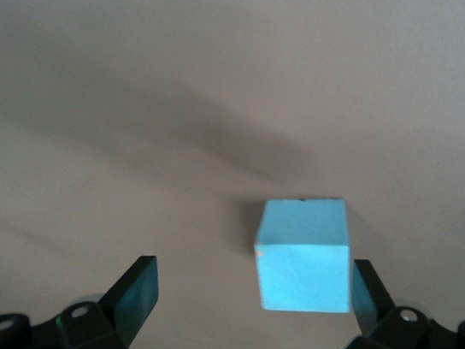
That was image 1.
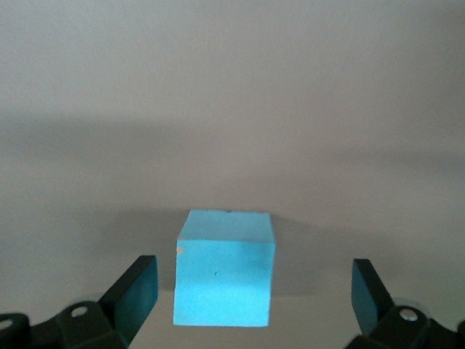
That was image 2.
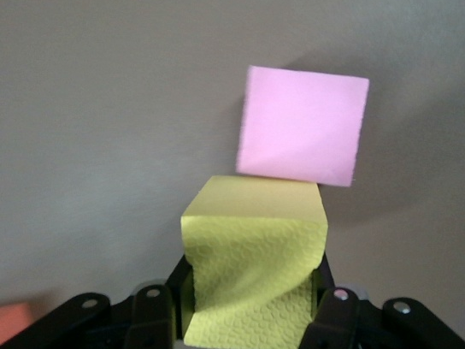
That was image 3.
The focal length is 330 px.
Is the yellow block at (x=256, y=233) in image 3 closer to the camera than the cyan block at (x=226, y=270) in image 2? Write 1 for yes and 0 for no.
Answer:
1
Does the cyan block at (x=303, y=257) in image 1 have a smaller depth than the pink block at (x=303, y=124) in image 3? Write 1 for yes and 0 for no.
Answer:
0
